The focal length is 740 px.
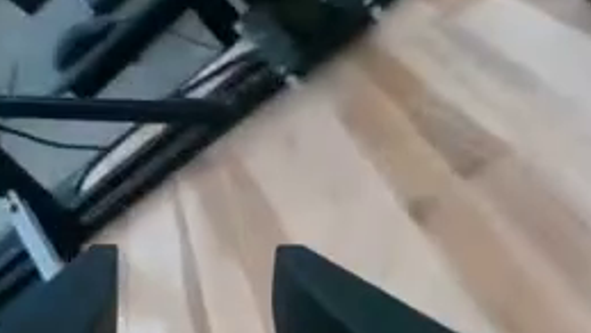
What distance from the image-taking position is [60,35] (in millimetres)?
1136

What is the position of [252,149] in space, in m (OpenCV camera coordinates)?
(-0.046, -0.017, 0.751)

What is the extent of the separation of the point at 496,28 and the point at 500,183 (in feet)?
0.592

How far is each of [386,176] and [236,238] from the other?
143 millimetres

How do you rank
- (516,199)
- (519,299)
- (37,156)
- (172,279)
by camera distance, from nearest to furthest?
(519,299)
(516,199)
(172,279)
(37,156)

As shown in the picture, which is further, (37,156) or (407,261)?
(37,156)

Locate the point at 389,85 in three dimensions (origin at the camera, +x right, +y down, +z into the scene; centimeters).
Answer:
(7.9, -7.3, 69.2)

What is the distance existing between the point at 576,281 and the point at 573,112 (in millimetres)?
139

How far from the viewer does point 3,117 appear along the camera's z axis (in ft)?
2.431

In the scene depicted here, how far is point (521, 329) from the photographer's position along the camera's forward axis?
1.475 feet

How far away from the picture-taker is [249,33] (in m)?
0.805

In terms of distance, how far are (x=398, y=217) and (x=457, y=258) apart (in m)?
0.068

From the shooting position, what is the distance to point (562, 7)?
631 millimetres

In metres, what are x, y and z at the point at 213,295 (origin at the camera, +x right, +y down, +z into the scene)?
(-0.070, 0.108, 0.624)

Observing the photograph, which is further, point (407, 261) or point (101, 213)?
point (101, 213)

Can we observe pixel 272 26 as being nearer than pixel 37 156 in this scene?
Yes

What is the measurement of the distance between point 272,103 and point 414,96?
0.179 m

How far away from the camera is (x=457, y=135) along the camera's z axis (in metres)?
0.594

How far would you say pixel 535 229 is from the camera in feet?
1.619

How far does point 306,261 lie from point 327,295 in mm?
11

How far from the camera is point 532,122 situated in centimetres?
56.0

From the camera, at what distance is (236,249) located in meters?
0.649

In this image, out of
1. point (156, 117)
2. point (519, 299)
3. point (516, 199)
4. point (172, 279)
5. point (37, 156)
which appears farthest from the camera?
point (37, 156)
